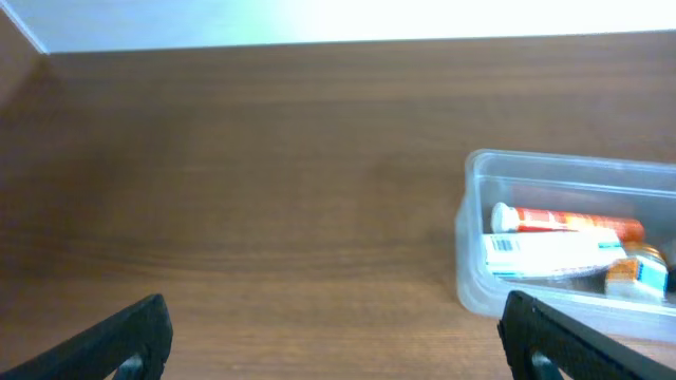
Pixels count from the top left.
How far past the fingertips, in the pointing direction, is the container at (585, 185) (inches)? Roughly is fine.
~8 inches

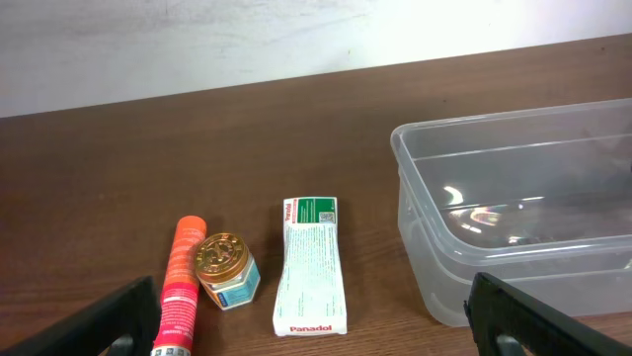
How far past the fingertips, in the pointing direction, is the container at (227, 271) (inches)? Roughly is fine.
~4 inches

